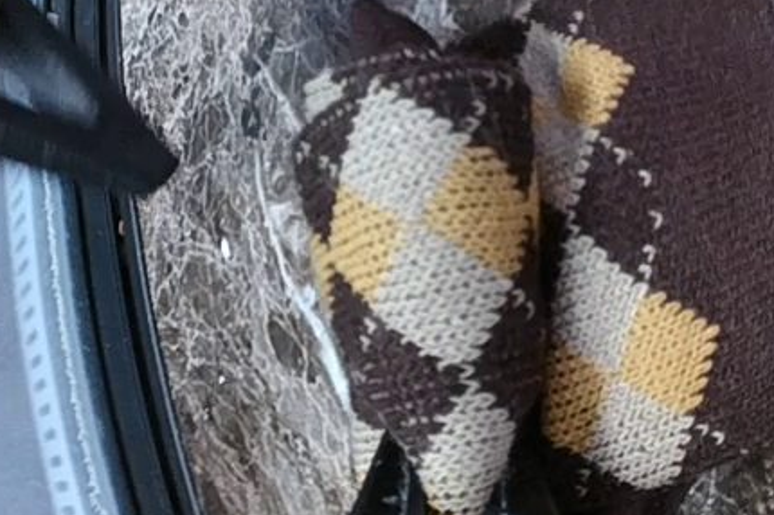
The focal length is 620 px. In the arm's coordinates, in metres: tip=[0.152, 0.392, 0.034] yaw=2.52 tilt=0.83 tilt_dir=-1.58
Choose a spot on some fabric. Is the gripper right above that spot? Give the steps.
Fabric: pixel (582, 213)
Where the gripper would land: (532, 424)
Error right in the picture ≈ 0.015 m
Error up in the picture ≈ 0.034 m
Picture right, in the arm's axes = (cos(yaw), sin(yaw)) = (cos(2.52), sin(2.52)) = (-0.813, 0.582)
Picture up, in the arm's axes = (-sin(yaw), cos(yaw)) = (-0.582, -0.813)
Move = error right × picture right + error up × picture up = 0.015 × (-0.813, 0.582) + 0.034 × (-0.582, -0.813) = (-0.032, -0.019) m
Goal = tip + move = (0.152, 0.392) + (-0.032, -0.019) = (0.120, 0.373) m
Length of the move = √((-0.032)² + (-0.019)²) = 0.037 m
Lined up (within 0.02 m)? 0.037 ≥ 0.02, so no
